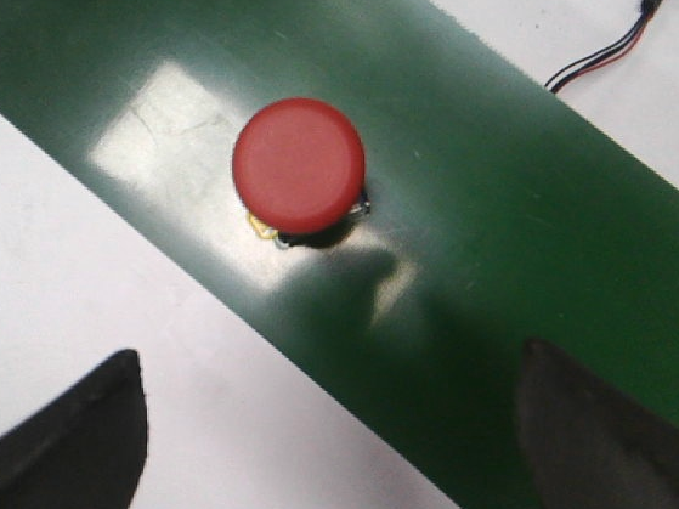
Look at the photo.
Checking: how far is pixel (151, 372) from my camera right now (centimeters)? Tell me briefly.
Looking through the camera, pixel (151, 372) is about 31.0 centimetres away.

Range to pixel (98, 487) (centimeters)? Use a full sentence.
The estimated depth of pixel (98, 487) from the camera is 9.3 centimetres.

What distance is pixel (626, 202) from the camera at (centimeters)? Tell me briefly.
Judging by eye, pixel (626, 202) is 23.6 centimetres from the camera.

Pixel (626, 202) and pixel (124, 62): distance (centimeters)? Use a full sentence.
Measured point to point, pixel (626, 202) and pixel (124, 62) are 21.0 centimetres apart.

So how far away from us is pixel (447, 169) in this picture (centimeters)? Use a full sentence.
In this image, the depth of pixel (447, 169) is roughly 23.8 centimetres.

